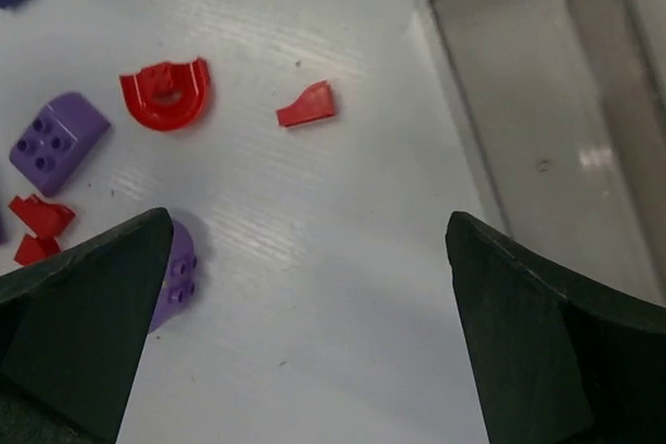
If only the gripper can be moved, which way, right or left, should it go in the camera image to line up with the purple four-stud block at column 65, row 131?

left

To set a block down between the purple four-stud block at column 65, row 131 and the red half-round lego at column 166, row 94 in the image, which side of the red half-round lego at column 166, row 94 should it go on, left or right?

left

